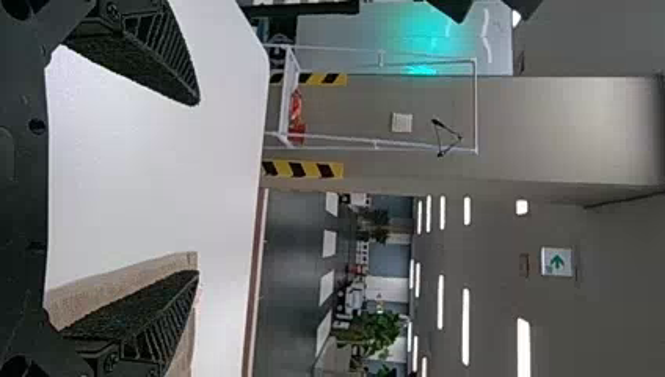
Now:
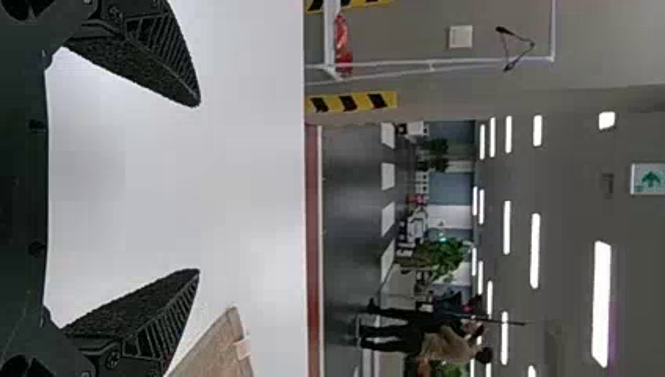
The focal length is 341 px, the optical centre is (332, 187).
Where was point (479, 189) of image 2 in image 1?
[415, 262]
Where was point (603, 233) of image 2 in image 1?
[523, 310]
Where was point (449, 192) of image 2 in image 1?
[387, 264]
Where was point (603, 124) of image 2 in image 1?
[519, 210]
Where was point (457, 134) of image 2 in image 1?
[397, 208]
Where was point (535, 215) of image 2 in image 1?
[465, 291]
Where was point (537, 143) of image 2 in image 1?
[466, 222]
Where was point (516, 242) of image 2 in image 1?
[448, 317]
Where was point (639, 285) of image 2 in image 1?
[554, 361]
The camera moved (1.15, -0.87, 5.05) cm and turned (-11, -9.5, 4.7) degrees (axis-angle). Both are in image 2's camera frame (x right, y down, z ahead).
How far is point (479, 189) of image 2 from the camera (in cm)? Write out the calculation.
Same point in image 1: (415, 262)
Lens distortion: small
Without the rotation = (415, 262) rotated by (11, 9.5, -4.7) degrees = (479, 188)
Disparity in y = 188 - 189 = -1 px, too small to triangulate
Depth ≈ 857.5 cm
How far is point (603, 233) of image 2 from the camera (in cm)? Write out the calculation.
Same point in image 1: (523, 310)
Lens distortion: small
Without the rotation = (523, 310) rotated by (11, 9.5, -4.7) degrees = (602, 231)
Disparity in y = 231 - 233 = -2 px, too small to triangulate
Depth ≈ 348.2 cm
